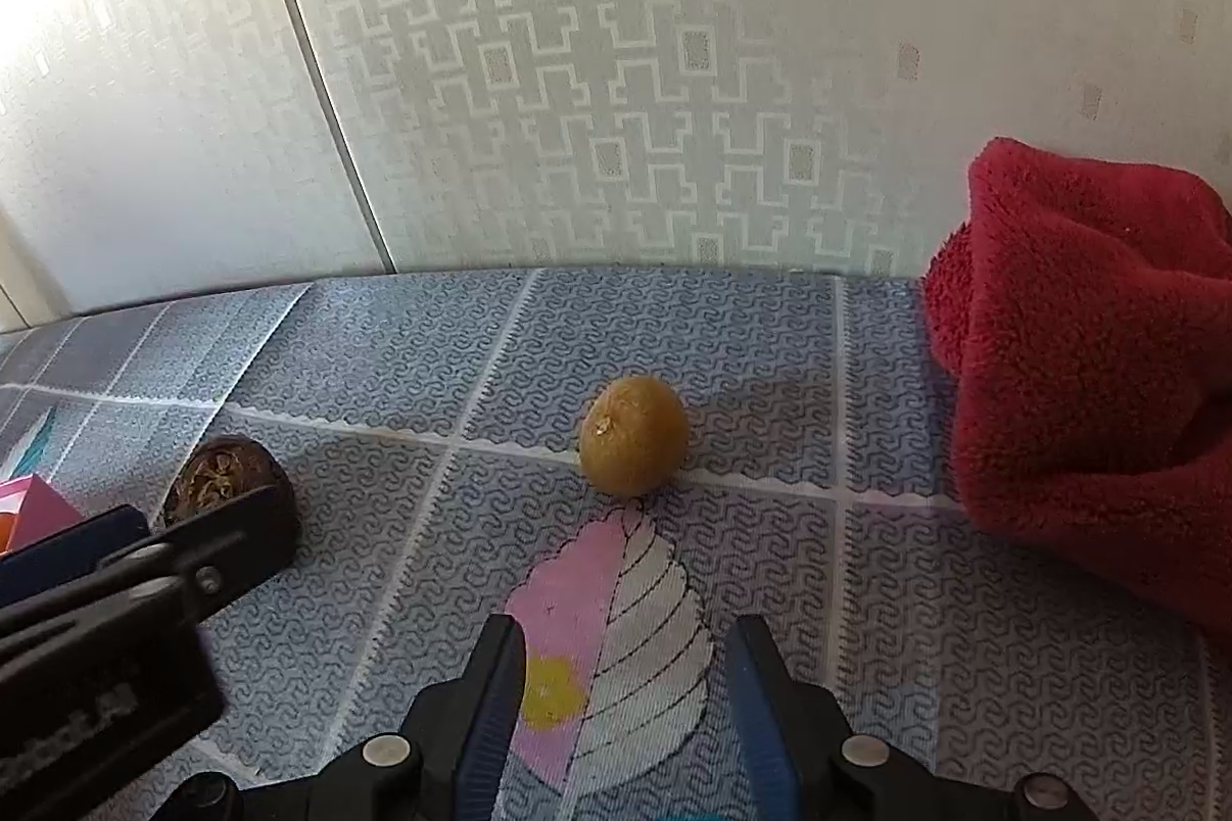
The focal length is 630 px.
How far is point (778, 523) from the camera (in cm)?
14.4
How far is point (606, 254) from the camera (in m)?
0.22
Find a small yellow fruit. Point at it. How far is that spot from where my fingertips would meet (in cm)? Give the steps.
Where the fingertips would meet: at (629, 637), depth ≈ 12.9 cm
Small yellow fruit: at (633, 433), depth ≈ 14.0 cm
Ahead = object depth − fingertip depth = 14.0 − 12.9 = 1.1 cm
Right of the fingertips ≈ 0.1 cm
Down from the fingertips ≈ -4.3 cm
Distance = √(ahead² + right² + down²) = √(1.1² + 0.1² + (-4.3)²) = 4.4 cm
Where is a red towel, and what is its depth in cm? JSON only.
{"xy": [1149, 405], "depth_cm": 9.0}
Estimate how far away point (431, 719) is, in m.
0.08
